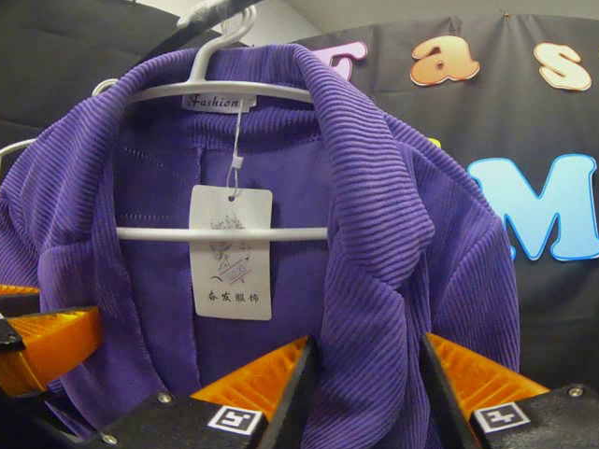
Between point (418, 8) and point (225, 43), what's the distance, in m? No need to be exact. roughly 2.70 m
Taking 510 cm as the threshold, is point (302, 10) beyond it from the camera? no
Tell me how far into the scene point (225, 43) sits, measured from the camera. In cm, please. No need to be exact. roughly 16 cm
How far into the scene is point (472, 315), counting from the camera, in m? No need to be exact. roughly 0.15 m
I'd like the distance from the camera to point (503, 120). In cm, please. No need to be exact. roughly 62 cm
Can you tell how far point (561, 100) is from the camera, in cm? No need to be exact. roughly 52 cm
